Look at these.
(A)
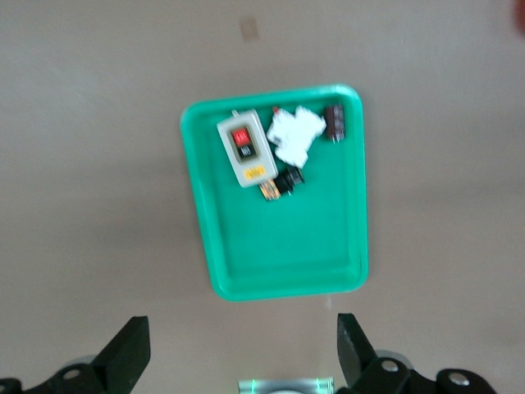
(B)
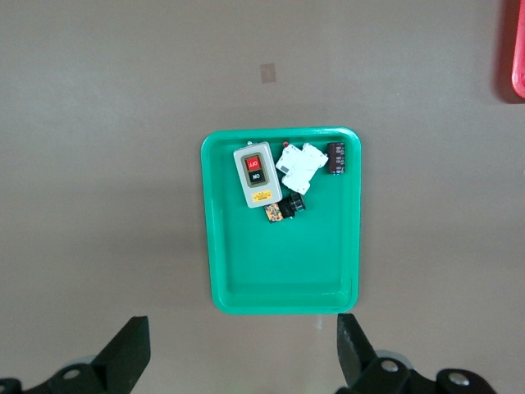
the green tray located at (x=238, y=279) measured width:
26.4 centimetres
